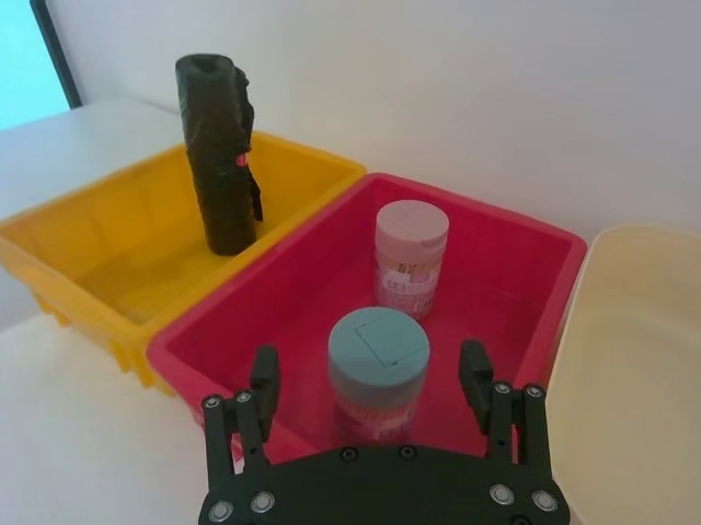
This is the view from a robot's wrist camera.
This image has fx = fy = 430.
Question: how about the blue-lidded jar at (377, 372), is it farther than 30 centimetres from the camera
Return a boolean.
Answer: False

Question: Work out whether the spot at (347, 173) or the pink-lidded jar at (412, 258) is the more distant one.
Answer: The spot at (347, 173).

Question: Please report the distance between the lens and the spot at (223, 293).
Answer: 25.5 centimetres.

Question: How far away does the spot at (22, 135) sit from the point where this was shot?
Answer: 57.9 centimetres.

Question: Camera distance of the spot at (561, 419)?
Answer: 27.4 centimetres.

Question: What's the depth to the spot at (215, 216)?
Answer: 36.4 centimetres.

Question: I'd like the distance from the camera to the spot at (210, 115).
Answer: 30.4 centimetres.

